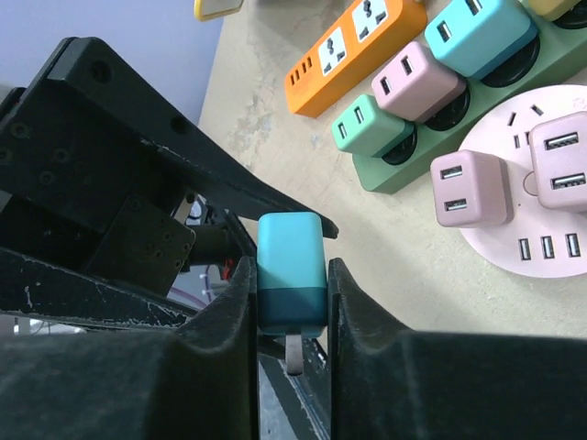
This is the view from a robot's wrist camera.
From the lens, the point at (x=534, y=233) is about 0.20 m away.
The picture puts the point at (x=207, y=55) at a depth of 0.65 m.
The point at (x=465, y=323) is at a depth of 0.27 m.
